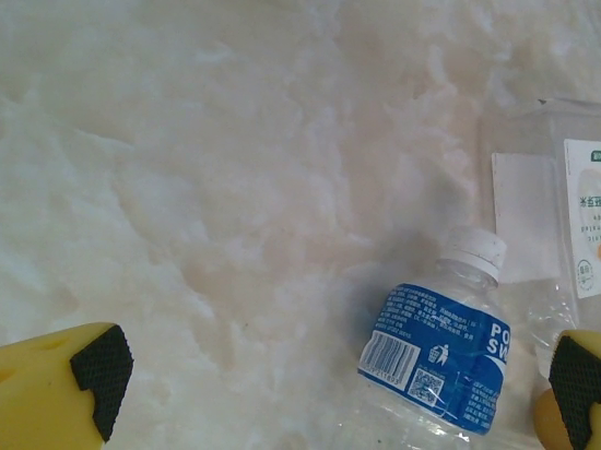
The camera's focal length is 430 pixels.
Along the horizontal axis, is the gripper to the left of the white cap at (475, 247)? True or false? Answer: True
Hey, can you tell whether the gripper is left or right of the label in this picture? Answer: Left
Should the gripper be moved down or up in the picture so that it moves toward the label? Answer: Down
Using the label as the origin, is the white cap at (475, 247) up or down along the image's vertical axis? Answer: Up
